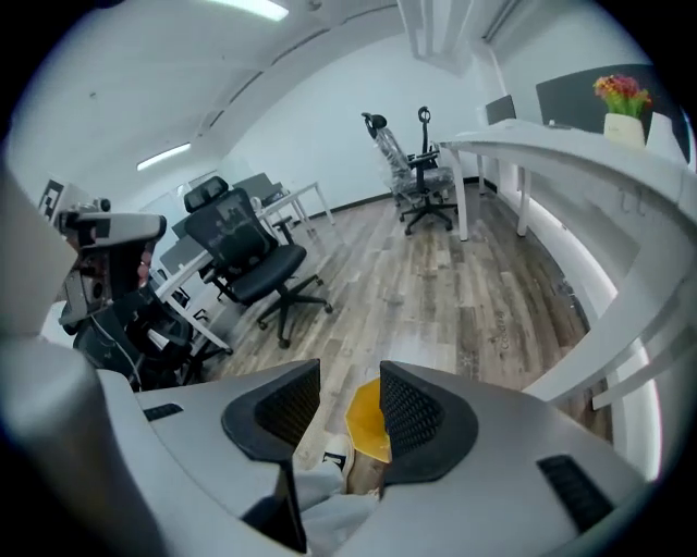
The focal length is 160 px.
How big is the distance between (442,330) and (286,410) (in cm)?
83.3

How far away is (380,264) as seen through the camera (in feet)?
4.336

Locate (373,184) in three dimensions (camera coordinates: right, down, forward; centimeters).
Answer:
(42.1, -172.5, 260.0)

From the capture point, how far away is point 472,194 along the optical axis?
5.597ft

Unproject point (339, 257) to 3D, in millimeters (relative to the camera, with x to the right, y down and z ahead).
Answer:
(-100, -273, 1706)

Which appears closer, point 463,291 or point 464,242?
point 463,291

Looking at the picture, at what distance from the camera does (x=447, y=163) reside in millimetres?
1894

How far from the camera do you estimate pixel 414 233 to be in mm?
1497

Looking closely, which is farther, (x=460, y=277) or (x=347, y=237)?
(x=347, y=237)

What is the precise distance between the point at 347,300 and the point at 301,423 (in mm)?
1077

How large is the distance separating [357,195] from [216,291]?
3.330 metres

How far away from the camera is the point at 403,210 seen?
6.664 feet

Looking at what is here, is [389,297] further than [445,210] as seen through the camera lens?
No

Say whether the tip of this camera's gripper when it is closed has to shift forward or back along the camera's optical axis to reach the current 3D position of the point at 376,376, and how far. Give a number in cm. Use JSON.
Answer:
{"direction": "forward", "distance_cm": 58.7}

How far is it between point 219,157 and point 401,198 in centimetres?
455.2

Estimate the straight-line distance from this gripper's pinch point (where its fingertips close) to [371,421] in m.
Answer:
0.543

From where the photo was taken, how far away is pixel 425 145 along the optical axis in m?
1.464

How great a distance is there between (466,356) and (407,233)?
3.982 feet

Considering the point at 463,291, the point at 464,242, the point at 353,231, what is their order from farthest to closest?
the point at 353,231
the point at 464,242
the point at 463,291

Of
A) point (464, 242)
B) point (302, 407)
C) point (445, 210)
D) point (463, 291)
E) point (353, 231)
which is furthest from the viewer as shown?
point (353, 231)

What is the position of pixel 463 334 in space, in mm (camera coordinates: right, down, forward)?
(536, 240, 663)

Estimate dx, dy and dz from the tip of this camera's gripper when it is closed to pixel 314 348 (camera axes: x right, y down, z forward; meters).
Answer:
(-0.203, 0.344, 0.845)

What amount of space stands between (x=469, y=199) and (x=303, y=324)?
2276mm

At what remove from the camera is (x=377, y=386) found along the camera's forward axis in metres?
0.446

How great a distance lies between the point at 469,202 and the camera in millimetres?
1554

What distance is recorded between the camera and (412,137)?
1824mm

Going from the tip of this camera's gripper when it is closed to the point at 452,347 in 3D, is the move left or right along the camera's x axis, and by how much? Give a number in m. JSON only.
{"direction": "right", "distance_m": 0.474}
